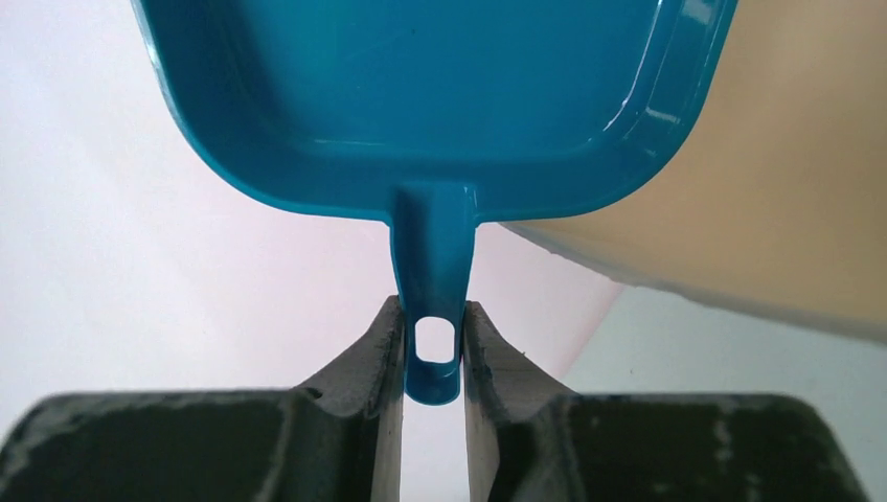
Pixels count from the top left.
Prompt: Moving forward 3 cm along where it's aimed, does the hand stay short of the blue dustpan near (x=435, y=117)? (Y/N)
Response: N

